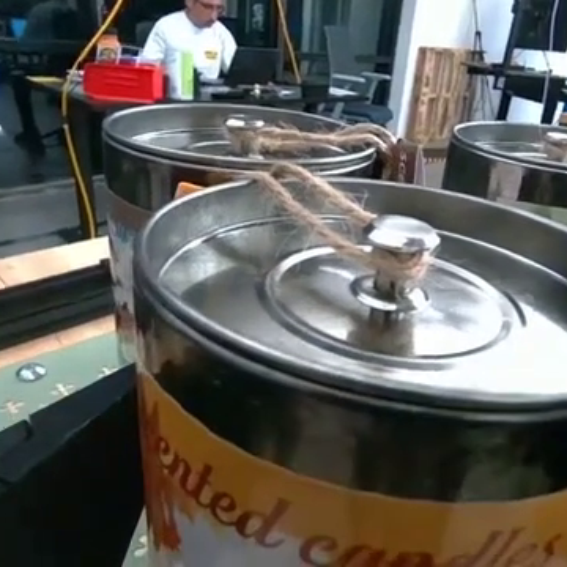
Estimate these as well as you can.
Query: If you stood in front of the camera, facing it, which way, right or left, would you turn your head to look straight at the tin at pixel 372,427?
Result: Left.
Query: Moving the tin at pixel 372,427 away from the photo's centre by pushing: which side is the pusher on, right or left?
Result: Left.
